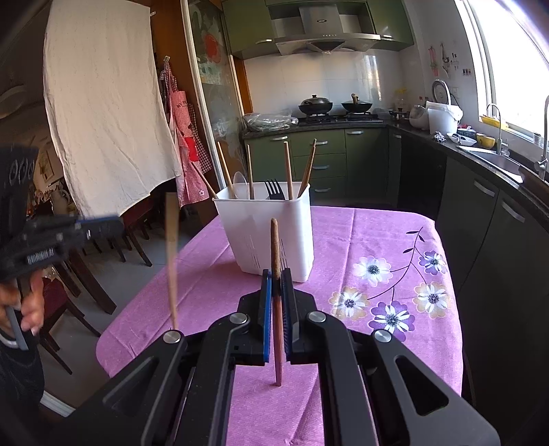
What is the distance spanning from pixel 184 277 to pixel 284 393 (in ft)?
1.000

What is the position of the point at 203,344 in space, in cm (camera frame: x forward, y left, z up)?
(6.4, 2.5, -4.2)

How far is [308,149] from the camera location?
5.597ft

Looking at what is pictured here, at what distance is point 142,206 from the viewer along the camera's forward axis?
1.644m

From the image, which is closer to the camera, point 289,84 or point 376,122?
point 376,122

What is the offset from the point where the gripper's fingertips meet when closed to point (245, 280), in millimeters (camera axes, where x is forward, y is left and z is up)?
(247, 51, -62)

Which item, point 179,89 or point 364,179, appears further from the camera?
point 364,179

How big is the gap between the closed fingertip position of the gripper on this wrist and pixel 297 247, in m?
0.176

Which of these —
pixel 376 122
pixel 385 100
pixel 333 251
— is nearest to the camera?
pixel 333 251

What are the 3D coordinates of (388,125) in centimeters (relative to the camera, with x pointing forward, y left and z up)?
(142.5, -96.4, 84.2)

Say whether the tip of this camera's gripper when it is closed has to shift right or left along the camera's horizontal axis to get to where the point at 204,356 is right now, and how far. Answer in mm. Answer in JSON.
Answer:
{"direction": "left", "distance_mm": 24}

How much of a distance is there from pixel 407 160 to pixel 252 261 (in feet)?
4.614

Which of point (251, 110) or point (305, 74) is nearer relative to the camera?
point (305, 74)

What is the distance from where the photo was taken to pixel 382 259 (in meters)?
0.352

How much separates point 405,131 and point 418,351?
4.764ft

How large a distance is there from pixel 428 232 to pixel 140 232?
2.727 meters

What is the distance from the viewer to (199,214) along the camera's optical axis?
62.24 inches

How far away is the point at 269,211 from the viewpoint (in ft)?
0.925

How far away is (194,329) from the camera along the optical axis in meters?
0.294

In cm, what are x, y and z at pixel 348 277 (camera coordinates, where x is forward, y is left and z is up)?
(33.5, -12.9, -8.7)

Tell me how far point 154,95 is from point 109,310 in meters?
1.615

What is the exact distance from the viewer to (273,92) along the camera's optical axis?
1898 millimetres

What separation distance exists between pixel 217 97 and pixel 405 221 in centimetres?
147.6

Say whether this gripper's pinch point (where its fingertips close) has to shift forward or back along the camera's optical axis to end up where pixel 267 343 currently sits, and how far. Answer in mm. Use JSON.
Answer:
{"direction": "back", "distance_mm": 60}

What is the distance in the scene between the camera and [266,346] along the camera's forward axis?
0.223 ft

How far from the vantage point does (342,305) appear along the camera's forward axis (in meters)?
0.291

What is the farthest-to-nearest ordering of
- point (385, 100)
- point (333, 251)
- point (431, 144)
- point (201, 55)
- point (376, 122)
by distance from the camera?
point (385, 100) > point (376, 122) > point (201, 55) > point (431, 144) > point (333, 251)
